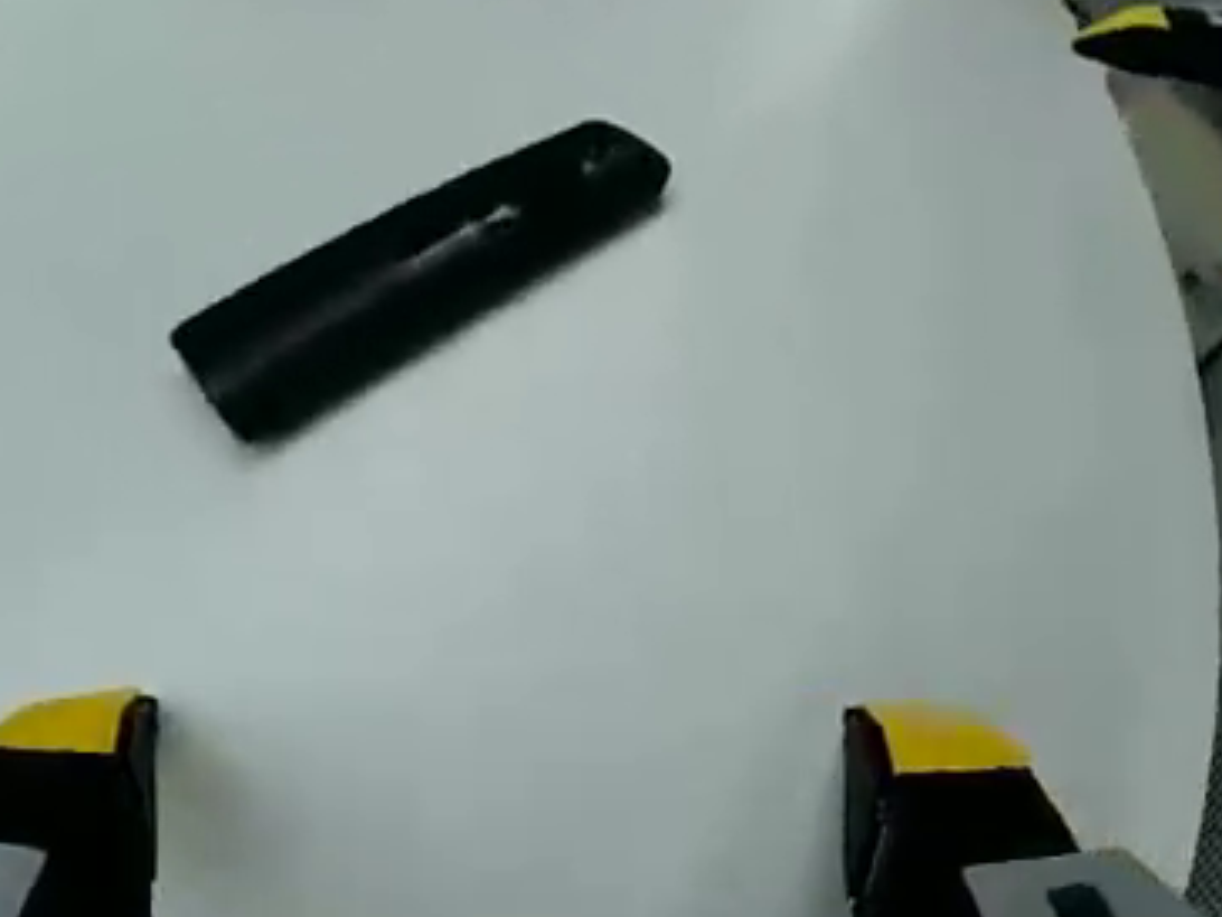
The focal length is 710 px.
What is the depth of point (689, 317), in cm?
19.3
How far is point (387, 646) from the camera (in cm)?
13.3
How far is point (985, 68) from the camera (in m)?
0.350
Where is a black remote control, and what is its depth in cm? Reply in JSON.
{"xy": [417, 273], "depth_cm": 17.9}
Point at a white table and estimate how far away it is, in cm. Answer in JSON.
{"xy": [743, 498], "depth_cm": 15.9}
